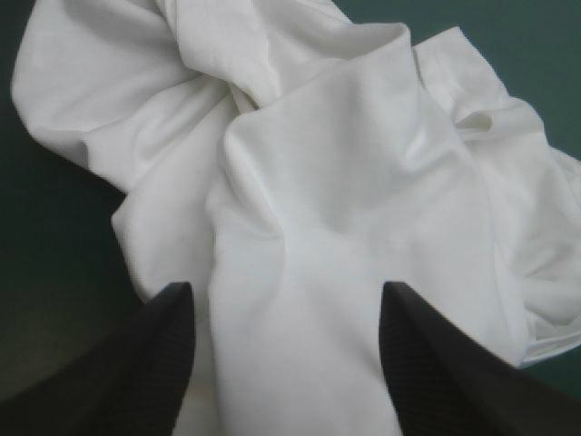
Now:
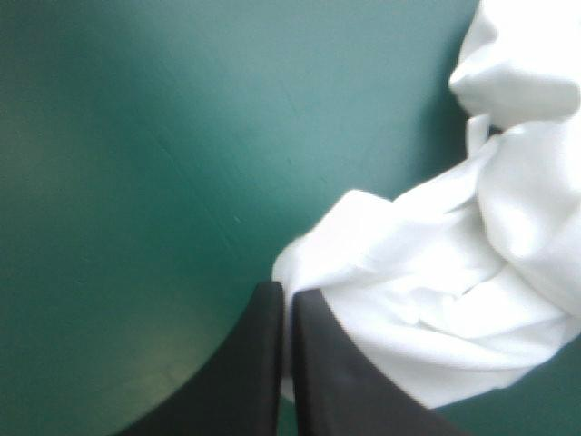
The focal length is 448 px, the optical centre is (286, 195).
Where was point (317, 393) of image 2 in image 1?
on the gripper
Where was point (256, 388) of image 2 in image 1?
on the gripper
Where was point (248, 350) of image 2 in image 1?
on the gripper
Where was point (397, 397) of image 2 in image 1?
on the gripper
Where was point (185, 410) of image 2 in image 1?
on the gripper
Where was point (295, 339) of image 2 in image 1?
on the gripper
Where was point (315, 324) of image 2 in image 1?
on the gripper
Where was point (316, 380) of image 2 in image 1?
on the gripper
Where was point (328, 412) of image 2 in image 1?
on the gripper
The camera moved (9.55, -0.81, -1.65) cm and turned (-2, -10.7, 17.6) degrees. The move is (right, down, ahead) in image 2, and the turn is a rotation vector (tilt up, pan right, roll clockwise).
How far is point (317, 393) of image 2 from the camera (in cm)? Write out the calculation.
Match in image 1: it moves with the camera, so can't triangulate
Depth ≈ 7.0 cm
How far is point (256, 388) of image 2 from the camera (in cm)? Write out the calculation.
Match in image 1: it moves with the camera, so can't triangulate
Depth ≈ 7.0 cm
